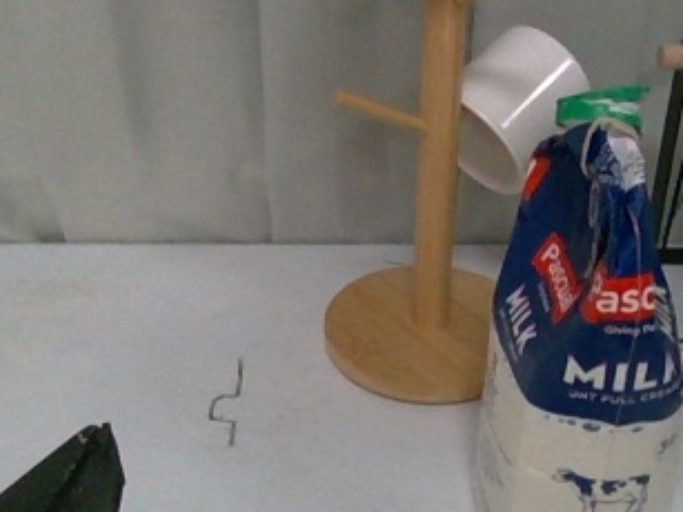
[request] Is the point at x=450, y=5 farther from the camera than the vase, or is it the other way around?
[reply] Not visible.
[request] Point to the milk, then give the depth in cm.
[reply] x=586, y=346, 30.5 cm
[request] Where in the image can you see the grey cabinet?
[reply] Not in view.
